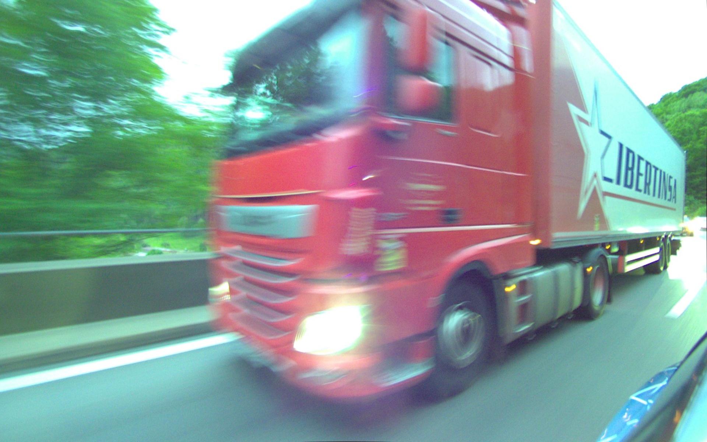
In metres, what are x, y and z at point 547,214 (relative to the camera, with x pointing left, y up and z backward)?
(-2.33, 0.03, -4.29)

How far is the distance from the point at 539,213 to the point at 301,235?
102 inches

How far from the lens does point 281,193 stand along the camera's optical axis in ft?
11.8

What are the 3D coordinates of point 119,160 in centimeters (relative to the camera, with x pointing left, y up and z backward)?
(908, 213, -1444)

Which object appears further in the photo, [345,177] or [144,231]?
[144,231]

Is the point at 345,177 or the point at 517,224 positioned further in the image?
the point at 517,224

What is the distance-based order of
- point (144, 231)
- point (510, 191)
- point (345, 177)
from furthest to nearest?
point (144, 231) > point (510, 191) > point (345, 177)

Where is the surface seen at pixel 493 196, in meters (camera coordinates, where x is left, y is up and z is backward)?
(-1.33, 0.18, -3.36)

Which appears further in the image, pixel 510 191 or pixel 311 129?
pixel 510 191

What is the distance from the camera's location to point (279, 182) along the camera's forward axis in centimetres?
366

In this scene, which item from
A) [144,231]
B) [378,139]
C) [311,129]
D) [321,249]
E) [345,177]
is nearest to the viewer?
[378,139]

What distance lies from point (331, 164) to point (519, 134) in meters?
2.04

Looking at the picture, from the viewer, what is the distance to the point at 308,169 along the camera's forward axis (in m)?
3.25

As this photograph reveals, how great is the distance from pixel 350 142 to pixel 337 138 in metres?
0.14

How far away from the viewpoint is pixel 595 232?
5365mm

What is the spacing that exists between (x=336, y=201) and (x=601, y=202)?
15.2 ft

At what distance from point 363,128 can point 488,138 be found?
4.24 feet

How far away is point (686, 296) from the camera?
6950mm

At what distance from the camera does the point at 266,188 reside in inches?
152

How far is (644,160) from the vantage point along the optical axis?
7.55 meters

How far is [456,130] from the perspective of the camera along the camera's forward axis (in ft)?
9.88

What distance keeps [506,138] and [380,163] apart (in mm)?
1645

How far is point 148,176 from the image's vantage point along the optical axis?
16.4 meters
